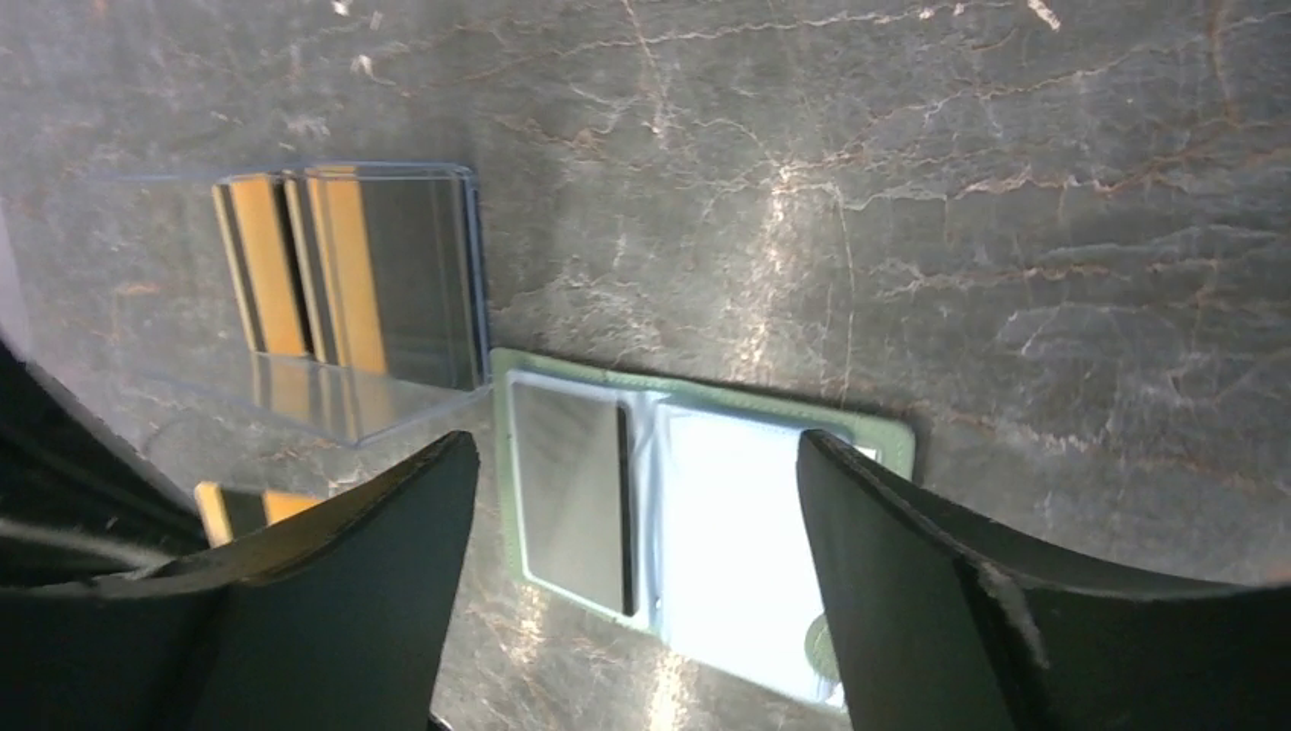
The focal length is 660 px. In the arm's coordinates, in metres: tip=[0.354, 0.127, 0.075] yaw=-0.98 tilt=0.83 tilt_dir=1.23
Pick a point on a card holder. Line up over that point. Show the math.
Card holder: pixel (874, 431)
Spot straight below the gripper: (753, 379)
Error right in the image ≈ 0.037 m
Error up in the image ≈ -0.009 m
Image right, in the arm's axes = (cos(yaw), sin(yaw)) = (cos(-0.98), sin(-0.98)) = (0.557, -0.830)
Image up, in the arm's axes = (-sin(yaw), cos(yaw)) = (0.830, 0.557)
Move = error right × image right + error up × image up = 0.037 × (0.557, -0.830) + (-0.009) × (0.830, 0.557) = (0.013, -0.036) m
Goal = tip + move = (0.354, 0.127) + (0.013, -0.036) = (0.367, 0.091) m
Length of the move = √(0.013² + (-0.036)²) = 0.038 m
Lined up already (within 0.02 m)? 0.038 ≥ 0.02, so no
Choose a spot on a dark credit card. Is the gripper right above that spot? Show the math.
Dark credit card: pixel (568, 494)
Spot straight below the gripper: (753, 379)
Error right in the image ≈ -0.070 m
Error up in the image ≈ -0.053 m
Image right, in the arm's axes = (cos(yaw), sin(yaw)) = (cos(-0.98), sin(-0.98)) = (0.557, -0.830)
Image up, in the arm's axes = (-sin(yaw), cos(yaw)) = (0.830, 0.557)
Move = error right × image right + error up × image up = -0.070 × (0.557, -0.830) + (-0.053) × (0.830, 0.557) = (-0.083, 0.029) m
Goal = tip + move = (0.354, 0.127) + (-0.083, 0.029) = (0.271, 0.156) m
Length of the move = √((-0.083)² + 0.029²) = 0.088 m
Lined up (within 0.02 m)? 0.088 ≥ 0.02, so no
